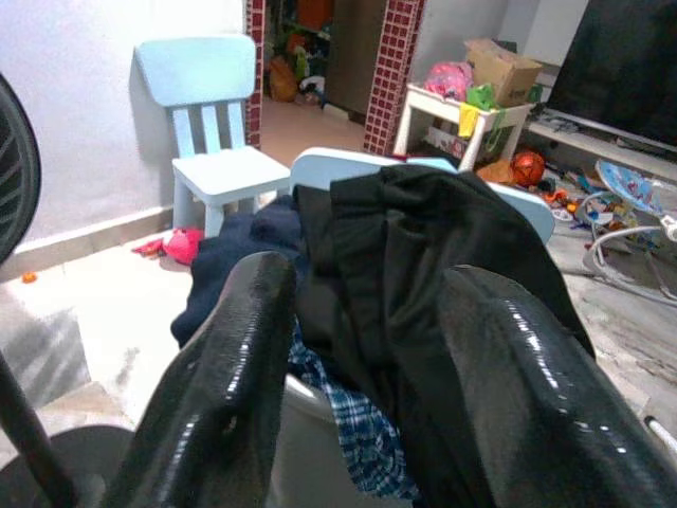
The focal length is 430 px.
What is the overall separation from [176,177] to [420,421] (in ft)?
4.125

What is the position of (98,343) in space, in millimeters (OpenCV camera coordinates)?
(-614, 231, 1082)

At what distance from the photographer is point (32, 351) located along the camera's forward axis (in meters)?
1.035

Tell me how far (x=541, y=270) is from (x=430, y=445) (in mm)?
162

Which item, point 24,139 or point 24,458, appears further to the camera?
point 24,458

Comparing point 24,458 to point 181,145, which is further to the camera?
point 181,145

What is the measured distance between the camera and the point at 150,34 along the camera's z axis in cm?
120.0

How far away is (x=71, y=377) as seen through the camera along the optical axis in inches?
39.20

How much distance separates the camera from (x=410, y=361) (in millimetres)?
314

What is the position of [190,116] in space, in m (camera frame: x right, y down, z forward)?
(-0.475, -0.428, 1.351)

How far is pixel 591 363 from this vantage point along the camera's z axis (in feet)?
0.206

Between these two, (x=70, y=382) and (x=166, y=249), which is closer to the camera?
(x=70, y=382)

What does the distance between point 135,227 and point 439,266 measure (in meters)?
1.320

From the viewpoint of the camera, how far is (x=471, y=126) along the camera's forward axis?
1.980 m

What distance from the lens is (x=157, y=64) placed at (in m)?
1.207

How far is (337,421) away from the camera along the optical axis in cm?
31.4

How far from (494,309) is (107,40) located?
1365 millimetres
